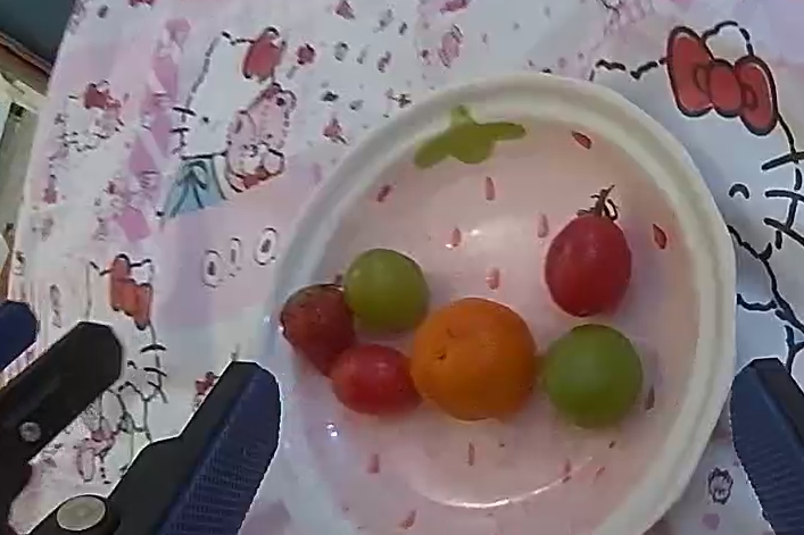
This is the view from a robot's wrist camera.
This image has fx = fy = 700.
[request] If this photo were rotated a quarter turn clockwise, which part would the green fruit at (591, 375) end up in, bottom or top?
[reply] bottom
[request] In a 1x2 grid whose cells are indexed by decreasing x, which cell contains the green fruit at (591, 375), column 1 or column 0?
[reply] column 0
